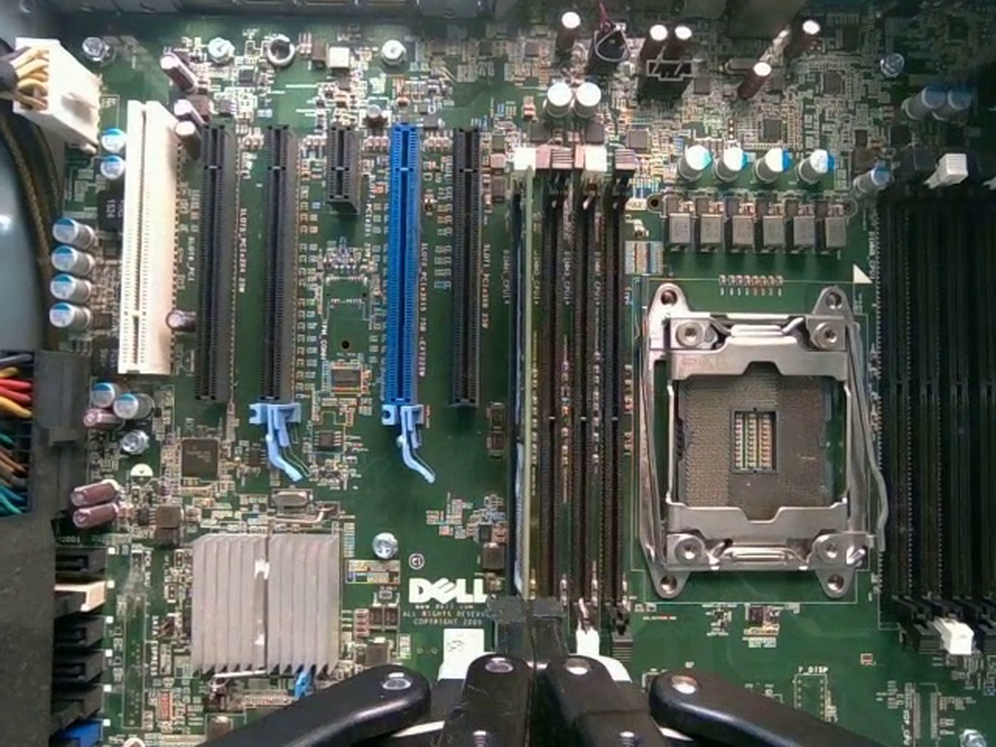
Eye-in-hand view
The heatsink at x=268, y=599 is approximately 45mm in width.
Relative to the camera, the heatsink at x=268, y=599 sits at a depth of 192mm.
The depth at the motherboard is 200mm.
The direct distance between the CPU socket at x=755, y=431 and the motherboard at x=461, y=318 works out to 104mm.
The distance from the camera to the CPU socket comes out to 203mm.
